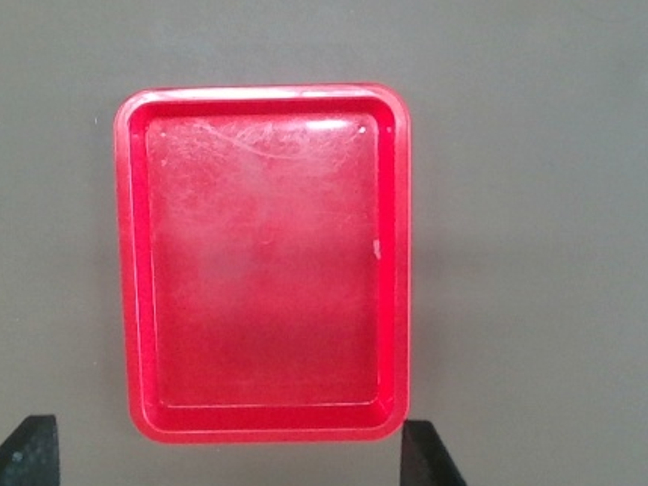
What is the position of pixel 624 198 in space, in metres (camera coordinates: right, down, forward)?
(0.284, -0.043, 0.578)

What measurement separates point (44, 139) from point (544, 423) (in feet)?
1.848

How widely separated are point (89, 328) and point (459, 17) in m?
0.461

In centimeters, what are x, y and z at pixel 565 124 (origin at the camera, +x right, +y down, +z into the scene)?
(22.5, -11.2, 56.3)

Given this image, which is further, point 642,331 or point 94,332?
point 642,331

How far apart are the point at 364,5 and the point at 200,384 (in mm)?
395

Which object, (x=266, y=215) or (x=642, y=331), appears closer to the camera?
(x=266, y=215)

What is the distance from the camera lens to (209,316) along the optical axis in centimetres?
56.6

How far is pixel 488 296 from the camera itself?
0.583m

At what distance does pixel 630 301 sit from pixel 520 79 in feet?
0.792

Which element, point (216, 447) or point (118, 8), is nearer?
point (118, 8)

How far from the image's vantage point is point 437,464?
0.128m

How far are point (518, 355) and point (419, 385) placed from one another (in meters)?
0.102

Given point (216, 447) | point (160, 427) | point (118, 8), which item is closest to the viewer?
point (118, 8)

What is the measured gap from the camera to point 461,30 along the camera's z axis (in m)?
0.543

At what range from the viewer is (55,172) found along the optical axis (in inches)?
21.14

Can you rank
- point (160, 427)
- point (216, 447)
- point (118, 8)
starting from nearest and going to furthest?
point (118, 8) < point (160, 427) < point (216, 447)

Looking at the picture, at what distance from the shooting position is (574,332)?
0.595 m

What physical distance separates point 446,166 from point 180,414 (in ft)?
1.153

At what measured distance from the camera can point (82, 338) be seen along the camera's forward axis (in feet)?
1.847

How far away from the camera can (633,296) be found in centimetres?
59.3

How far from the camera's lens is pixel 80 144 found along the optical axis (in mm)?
535

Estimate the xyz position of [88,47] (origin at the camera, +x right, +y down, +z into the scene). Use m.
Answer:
(-0.220, -0.183, 0.522)
